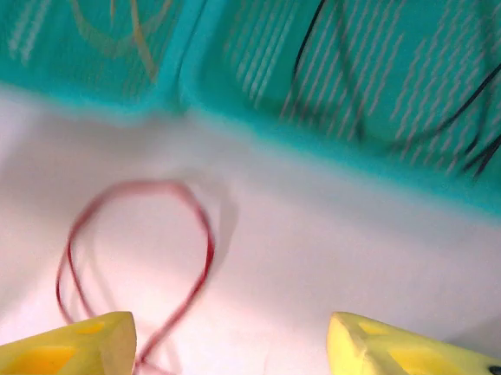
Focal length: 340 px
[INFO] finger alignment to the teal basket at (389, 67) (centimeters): right: 13; up: 5
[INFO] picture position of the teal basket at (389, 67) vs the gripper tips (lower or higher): higher
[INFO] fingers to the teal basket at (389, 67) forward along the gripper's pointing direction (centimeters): 24
